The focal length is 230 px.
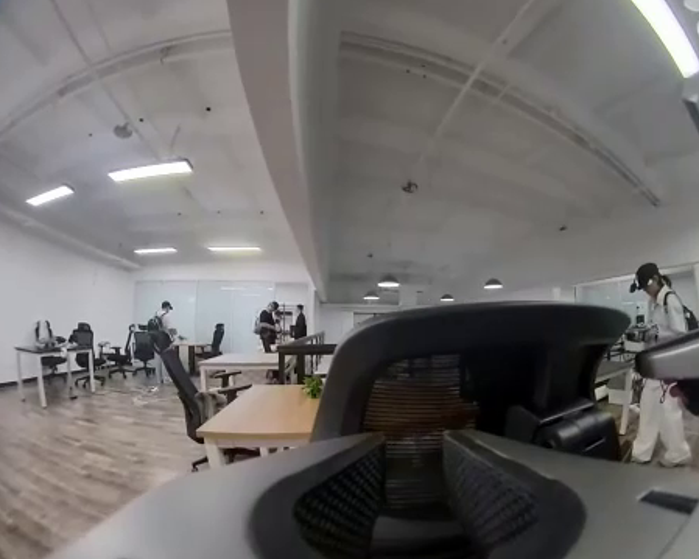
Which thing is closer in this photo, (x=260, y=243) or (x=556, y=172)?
(x=556, y=172)

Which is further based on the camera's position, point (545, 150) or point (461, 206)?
point (461, 206)

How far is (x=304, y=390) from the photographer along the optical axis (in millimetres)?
1336

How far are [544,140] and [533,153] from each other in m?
0.26

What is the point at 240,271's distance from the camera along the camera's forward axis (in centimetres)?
554.5

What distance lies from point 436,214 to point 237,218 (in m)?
4.19

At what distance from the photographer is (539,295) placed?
13.961ft

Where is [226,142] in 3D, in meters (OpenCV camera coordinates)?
(-1.687, -1.851, 2.963)

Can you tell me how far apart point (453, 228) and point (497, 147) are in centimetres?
233.5

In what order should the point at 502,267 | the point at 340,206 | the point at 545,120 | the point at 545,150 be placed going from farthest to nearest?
the point at 502,267, the point at 340,206, the point at 545,150, the point at 545,120

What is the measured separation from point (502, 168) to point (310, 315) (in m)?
4.73

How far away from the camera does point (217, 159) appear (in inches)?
129.61

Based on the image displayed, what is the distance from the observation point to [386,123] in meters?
2.47

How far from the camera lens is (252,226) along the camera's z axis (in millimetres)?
5558

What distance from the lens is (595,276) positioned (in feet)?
10.48

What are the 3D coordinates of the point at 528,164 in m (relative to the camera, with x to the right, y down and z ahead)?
(2.358, -1.727, 2.576)

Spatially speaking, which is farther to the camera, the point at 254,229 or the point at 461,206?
the point at 254,229

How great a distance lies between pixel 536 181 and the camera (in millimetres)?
2830

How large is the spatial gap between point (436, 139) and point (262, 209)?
3586 mm

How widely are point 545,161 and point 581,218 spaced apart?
2.27 metres

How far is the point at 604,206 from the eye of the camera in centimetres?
275.1

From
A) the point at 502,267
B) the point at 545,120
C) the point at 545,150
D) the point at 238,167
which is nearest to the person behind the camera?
the point at 545,120

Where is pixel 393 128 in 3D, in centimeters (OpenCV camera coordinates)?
(43.0, -176.3, 252.6)
